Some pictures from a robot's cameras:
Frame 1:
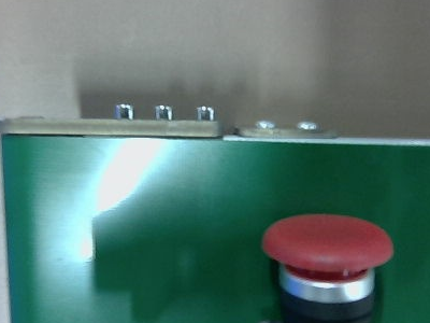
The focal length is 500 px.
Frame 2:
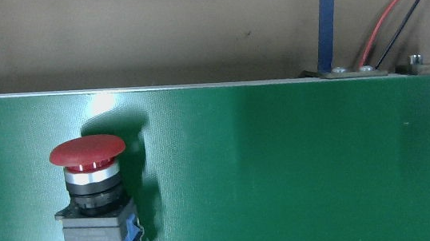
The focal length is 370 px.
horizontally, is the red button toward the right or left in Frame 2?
Left
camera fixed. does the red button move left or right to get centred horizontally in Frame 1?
Left
